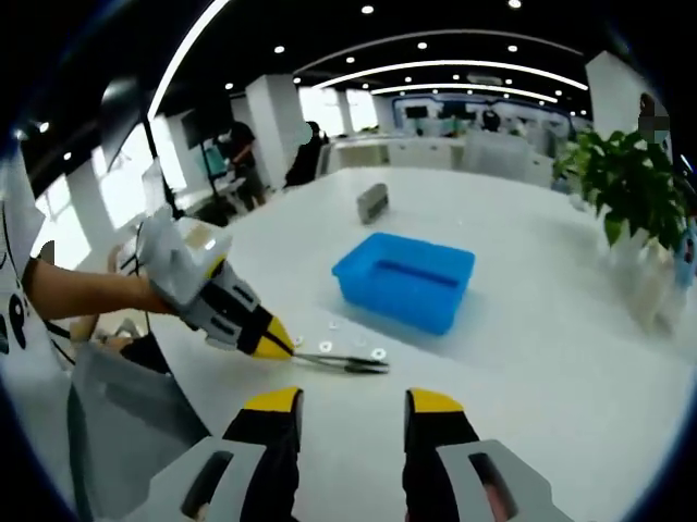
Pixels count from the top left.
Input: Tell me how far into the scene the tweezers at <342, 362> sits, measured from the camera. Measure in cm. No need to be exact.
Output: 25 centimetres.
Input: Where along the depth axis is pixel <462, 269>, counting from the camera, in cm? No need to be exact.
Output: 31 centimetres.
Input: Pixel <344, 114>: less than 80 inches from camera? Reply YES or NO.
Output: NO.
